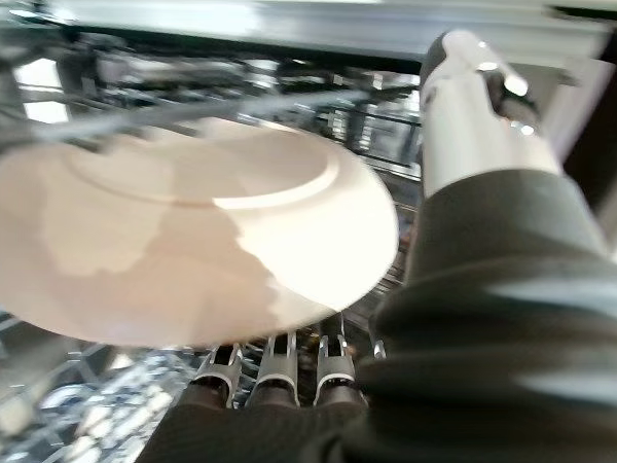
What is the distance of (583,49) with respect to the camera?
112 mm

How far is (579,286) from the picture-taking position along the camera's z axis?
4.3cm

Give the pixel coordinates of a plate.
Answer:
(178, 232)

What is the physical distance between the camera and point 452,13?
0.127m

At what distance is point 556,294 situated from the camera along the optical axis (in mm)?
43

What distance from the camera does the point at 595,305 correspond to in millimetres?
43
